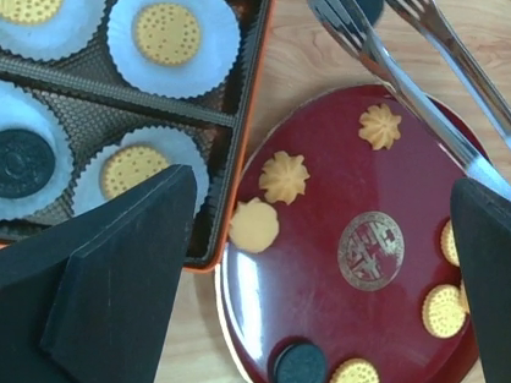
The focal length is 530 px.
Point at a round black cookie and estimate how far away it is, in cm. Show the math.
Position in the image: (16, 153)
Edges: (14, 129), (14, 198)
Apparent size = 198 - 129 = 69 px
Physical size: about 4.5 cm
Distance from the camera = focal length * physical size / apparent size = 530 * 4.5 / 69 = 34.6 cm
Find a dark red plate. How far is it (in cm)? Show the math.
Position in the image: (333, 288)
Edges: (327, 94), (350, 358)
Apparent size = sqrt((350 - 327)^2 + (358 - 94)^2) = 265 px
Physical size: about 23.1 cm
Distance from the camera = focal length * physical size / apparent size = 530 * 23.1 / 265 = 46.2 cm
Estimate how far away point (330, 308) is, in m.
0.453
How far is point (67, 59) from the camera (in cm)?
36.5
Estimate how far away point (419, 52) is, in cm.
52.4
